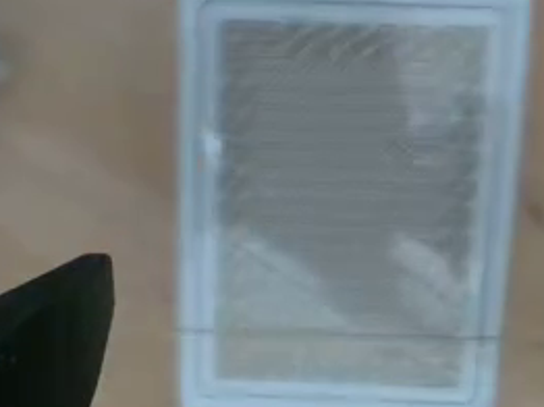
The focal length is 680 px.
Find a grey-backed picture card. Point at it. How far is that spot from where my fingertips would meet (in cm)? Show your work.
Where the fingertips would meet: at (348, 272), depth ≈ 11.0 cm
Grey-backed picture card: at (356, 198), depth ≈ 15.1 cm
Ahead = object depth - fingertip depth = 15.1 - 11.0 = 4.1 cm
Right of the fingertips ≈ 0.6 cm
Down from the fingertips ≈ -0.9 cm
Total distance = sqrt(ahead^2 + right^2 + down^2) = sqrt(4.1^2 + 0.6^2 + (-0.9)^2) = 4.2 cm
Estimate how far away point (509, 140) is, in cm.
14.9
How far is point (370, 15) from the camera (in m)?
0.144
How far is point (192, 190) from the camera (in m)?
0.150
